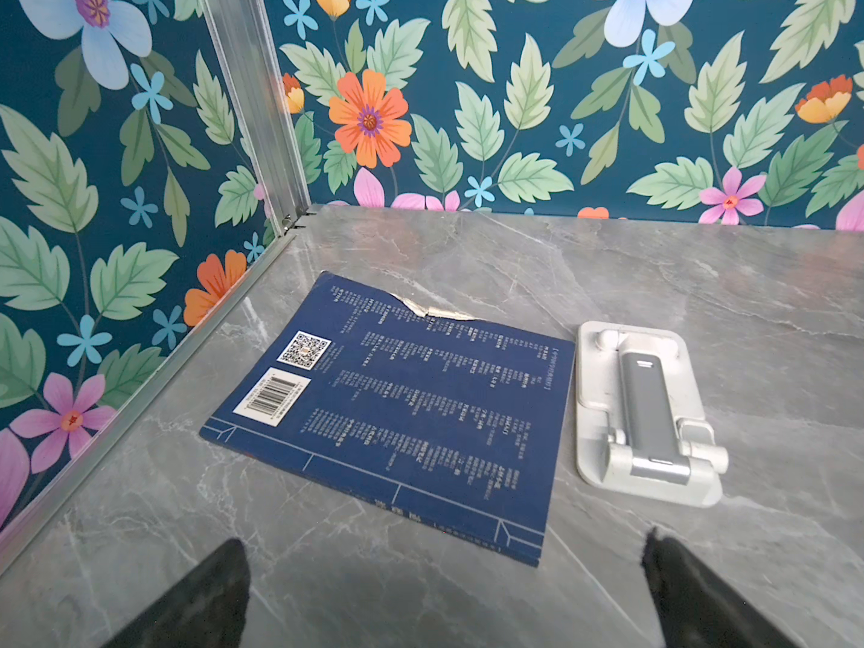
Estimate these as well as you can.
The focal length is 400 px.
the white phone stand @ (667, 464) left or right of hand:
right
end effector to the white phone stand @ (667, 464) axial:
7.5 cm
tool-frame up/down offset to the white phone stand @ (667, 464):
down 4.3 cm
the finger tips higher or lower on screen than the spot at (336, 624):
higher
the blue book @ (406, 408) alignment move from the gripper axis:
left 2.4 cm; down 4.9 cm
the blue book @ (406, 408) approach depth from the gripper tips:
12.3 cm
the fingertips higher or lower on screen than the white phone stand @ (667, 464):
lower
